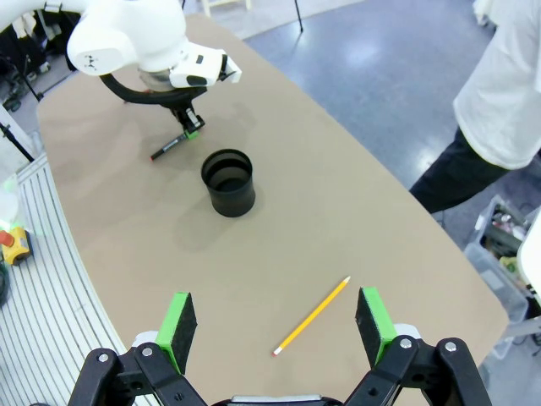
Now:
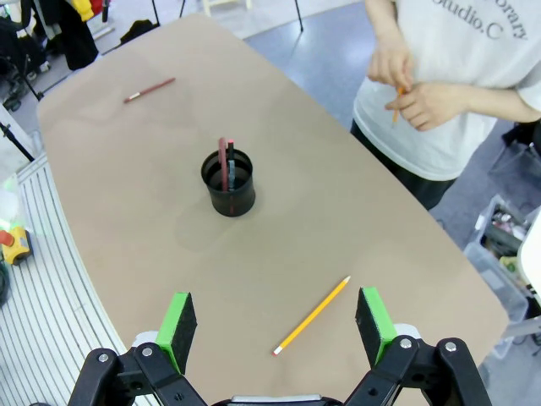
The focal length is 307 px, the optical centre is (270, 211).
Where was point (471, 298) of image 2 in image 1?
[470, 298]
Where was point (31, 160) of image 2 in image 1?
[31, 160]
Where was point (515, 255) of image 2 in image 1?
[514, 255]
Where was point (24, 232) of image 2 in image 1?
[24, 232]
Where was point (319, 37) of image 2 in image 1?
[319, 38]
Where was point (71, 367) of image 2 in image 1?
[71, 367]
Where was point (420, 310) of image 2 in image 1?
[420, 311]
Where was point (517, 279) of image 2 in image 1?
[517, 279]
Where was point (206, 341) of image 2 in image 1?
[206, 341]
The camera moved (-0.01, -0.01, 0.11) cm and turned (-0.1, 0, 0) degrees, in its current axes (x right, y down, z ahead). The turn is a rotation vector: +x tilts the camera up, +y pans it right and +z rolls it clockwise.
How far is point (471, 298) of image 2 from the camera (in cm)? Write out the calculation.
Match in image 1: (470, 298)
Lens distortion: too large to triangulate
Depth ≈ 48.5 cm
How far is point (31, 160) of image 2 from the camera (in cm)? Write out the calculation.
Match in image 1: (31, 160)
Lens distortion: too large to triangulate
Depth ≈ 99.8 cm
